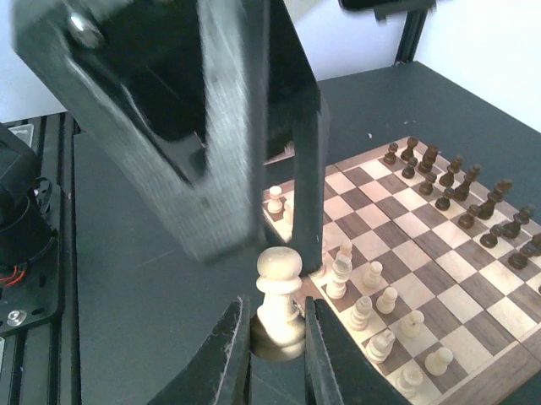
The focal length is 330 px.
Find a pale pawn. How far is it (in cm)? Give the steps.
Pixel: (276, 326)
Opposite edges: (277, 246), (277, 360)
Span in the image = 360 - 246 = 114 px
Actual span: about 3.1 cm
Depth = focal length * actual span / span in the image = 330 * 3.1 / 114 = 9.0 cm
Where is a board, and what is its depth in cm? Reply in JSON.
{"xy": [479, 304], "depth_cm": 30.0}
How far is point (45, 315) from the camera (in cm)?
30.9
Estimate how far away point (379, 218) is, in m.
0.373
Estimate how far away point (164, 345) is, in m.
0.302
